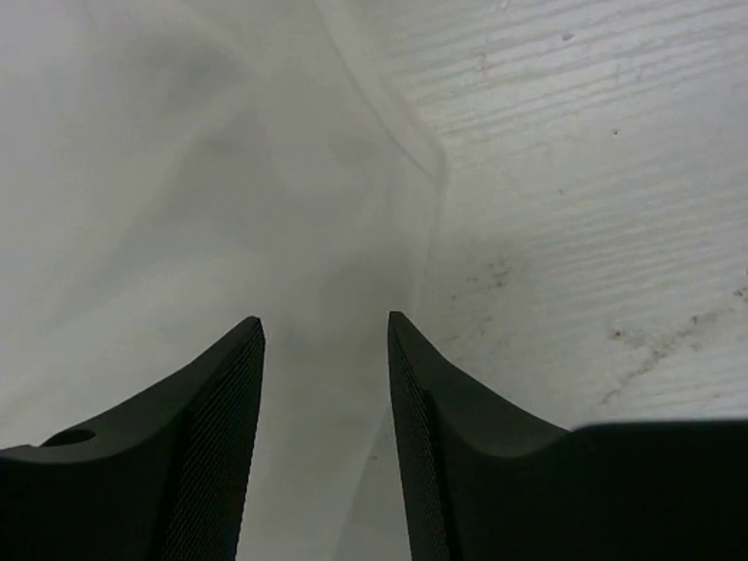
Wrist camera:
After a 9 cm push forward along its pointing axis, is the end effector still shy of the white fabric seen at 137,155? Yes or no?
no
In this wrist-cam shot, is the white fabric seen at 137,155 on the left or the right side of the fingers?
left
